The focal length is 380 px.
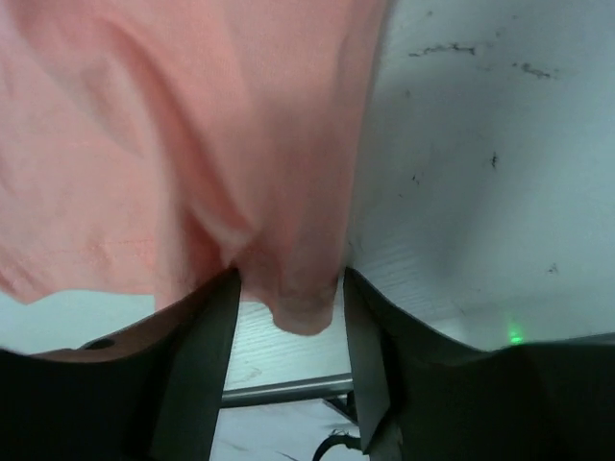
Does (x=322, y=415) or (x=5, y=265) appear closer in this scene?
(x=5, y=265)

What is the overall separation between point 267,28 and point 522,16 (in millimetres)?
58

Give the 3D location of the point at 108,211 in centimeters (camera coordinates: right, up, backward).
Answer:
(-7.3, 0.9, -13.7)

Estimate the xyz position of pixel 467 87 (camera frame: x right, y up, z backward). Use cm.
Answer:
(4.1, 3.8, -9.5)

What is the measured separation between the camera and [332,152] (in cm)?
11.0

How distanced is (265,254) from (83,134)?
7.1 cm

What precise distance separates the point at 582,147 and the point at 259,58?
0.295ft

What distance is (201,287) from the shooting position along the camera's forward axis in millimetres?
121

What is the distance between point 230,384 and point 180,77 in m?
0.19

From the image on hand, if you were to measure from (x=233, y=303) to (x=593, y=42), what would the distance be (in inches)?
4.86

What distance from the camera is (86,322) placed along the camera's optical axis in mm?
200

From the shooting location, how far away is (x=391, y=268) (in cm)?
14.4

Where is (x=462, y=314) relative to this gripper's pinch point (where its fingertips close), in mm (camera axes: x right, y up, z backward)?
(72, -17, -9)

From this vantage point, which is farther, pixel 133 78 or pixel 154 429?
pixel 133 78

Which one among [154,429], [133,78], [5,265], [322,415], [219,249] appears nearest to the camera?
[154,429]

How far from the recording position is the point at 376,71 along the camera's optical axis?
94 millimetres

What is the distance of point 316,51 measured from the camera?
9.0 centimetres

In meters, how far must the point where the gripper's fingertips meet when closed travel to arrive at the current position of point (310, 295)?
0.01

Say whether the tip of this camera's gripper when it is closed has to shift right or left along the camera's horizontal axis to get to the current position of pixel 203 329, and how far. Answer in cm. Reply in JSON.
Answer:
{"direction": "left", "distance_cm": 2.0}

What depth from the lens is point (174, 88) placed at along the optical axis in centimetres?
10.2

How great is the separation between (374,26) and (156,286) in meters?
0.13

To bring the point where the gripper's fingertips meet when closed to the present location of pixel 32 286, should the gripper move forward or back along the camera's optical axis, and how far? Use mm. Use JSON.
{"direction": "forward", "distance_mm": 27}

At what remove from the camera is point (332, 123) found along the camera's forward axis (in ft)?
0.34

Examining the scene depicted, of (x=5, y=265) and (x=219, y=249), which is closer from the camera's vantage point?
(x=219, y=249)

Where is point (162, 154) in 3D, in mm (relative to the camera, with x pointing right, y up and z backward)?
(-44, 25, -113)

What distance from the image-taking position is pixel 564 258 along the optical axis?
130mm

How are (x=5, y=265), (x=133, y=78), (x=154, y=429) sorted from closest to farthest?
(x=154, y=429)
(x=133, y=78)
(x=5, y=265)
